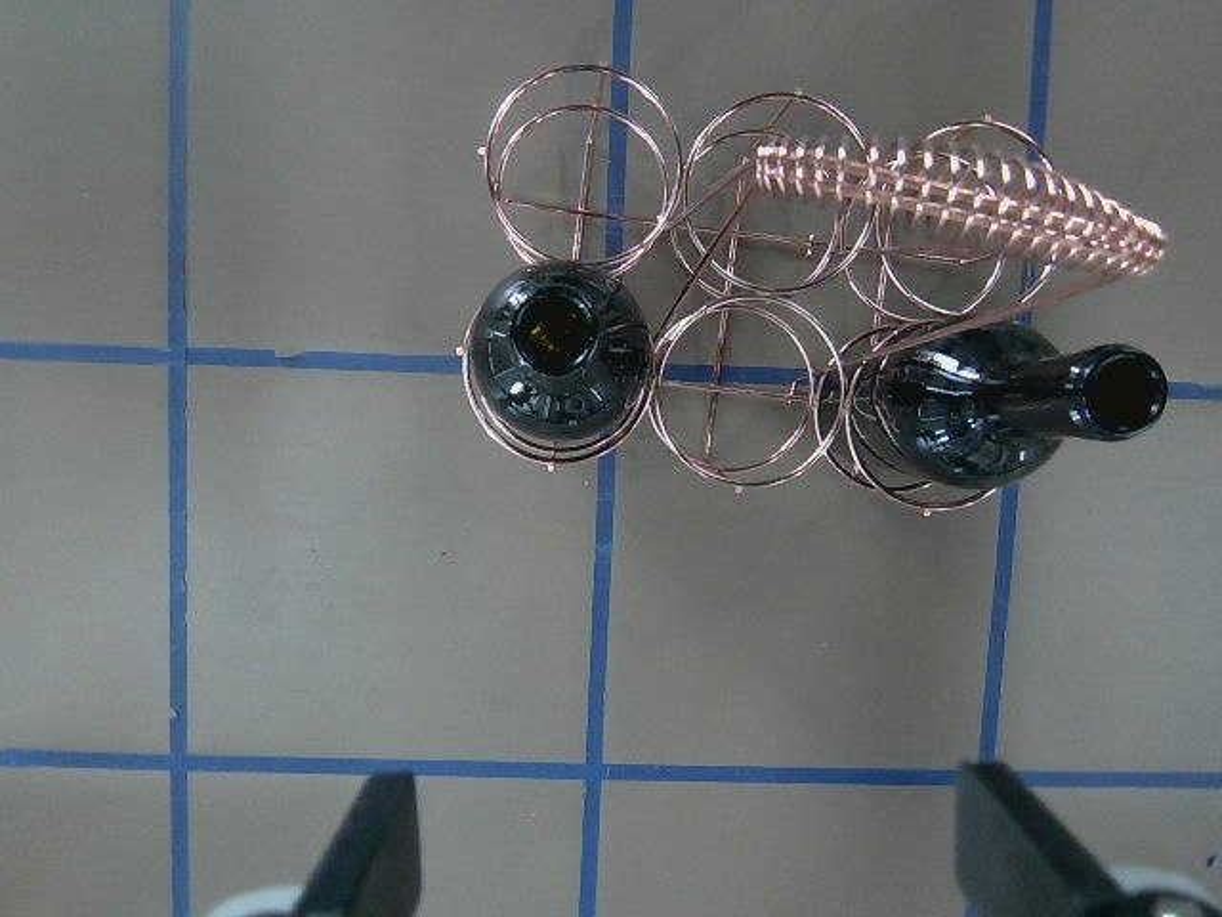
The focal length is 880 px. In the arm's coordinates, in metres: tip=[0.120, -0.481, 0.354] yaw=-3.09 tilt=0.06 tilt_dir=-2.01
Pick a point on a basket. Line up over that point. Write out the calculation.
Basket: at (955, 191)
Where the gripper would land: (622, 532)
Gap right in the image ≈ 0.060 m
Gap up in the image ≈ 0.113 m
Image right, in the arm's axes = (cos(yaw), sin(yaw)) = (cos(-3.09), sin(-3.09)) = (-0.999, -0.052)
Image up, in the arm's axes = (-sin(yaw), cos(yaw)) = (0.052, -0.999)
Move = gap right * image right + gap up * image up = 0.060 * (-0.999, -0.052) + 0.113 * (0.052, -0.999) = (-0.054, -0.116) m
New position = tip + move = (0.120, -0.481) + (-0.054, -0.116) = (0.066, -0.597) m
Distance to move = sqrt((-0.054)^2 + (-0.116)^2) = 0.128 m
Lined up to begin with (within 0.02 m)? 0.128 >= 0.02, so no
